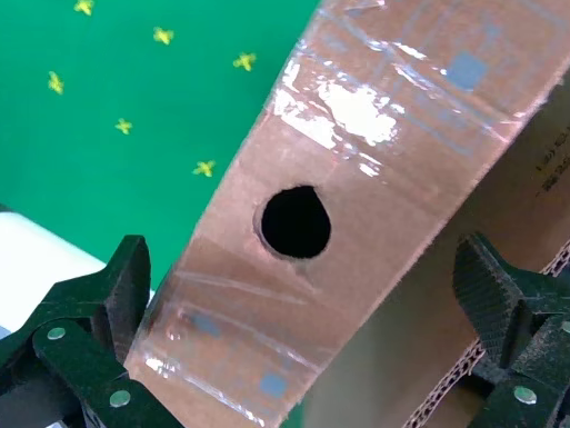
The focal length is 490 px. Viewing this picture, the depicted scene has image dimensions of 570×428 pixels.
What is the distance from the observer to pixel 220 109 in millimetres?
369

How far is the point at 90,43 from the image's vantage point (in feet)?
1.194

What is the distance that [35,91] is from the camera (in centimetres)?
38.7

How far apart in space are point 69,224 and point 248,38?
0.758ft

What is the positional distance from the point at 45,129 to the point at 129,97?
8.5 cm

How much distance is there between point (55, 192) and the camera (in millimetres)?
420

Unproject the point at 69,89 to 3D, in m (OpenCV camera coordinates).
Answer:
(-0.172, -0.099, 0.381)

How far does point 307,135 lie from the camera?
0.124 metres

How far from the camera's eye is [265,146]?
0.125 metres

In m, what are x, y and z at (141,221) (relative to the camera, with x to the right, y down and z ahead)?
(-0.125, 0.007, 0.419)

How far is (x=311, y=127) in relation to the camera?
12.4 centimetres

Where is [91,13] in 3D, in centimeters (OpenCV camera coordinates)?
(-14.3, -14.8, 35.5)

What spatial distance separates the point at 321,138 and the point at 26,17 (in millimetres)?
344

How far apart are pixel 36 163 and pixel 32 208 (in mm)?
44

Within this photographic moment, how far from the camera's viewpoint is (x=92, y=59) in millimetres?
369

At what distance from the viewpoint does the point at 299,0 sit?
0.331 meters

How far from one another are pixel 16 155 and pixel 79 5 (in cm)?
14.4

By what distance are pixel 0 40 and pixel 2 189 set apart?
5.07 inches
